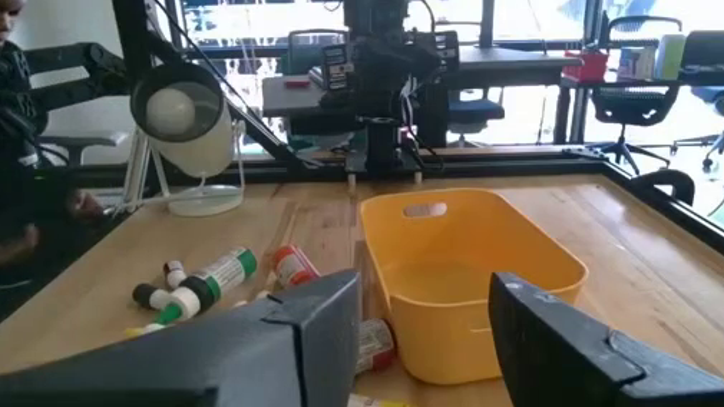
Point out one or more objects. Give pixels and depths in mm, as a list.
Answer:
- tray (472, 281): 459 mm

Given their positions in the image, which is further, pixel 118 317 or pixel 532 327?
pixel 118 317

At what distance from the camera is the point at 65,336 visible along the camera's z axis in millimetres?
411

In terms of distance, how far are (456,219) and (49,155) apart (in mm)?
728

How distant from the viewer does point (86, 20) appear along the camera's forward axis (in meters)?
3.116

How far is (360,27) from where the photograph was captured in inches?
23.76

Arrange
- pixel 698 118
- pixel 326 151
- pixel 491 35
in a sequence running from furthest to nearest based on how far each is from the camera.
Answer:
pixel 698 118 → pixel 491 35 → pixel 326 151

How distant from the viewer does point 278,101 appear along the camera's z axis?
1110mm

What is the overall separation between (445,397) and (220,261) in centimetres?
24.9

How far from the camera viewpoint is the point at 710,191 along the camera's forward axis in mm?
2852

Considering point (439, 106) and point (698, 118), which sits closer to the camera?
point (439, 106)

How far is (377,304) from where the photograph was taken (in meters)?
0.431

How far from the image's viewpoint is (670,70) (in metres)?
2.131

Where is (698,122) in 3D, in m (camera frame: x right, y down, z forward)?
(2.531, -0.609, 3.340)

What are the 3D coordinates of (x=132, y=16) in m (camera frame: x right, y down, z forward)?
(-0.324, -0.265, 0.678)

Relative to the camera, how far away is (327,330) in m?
0.077

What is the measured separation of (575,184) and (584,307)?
0.352 meters

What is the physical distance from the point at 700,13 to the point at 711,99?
622 millimetres
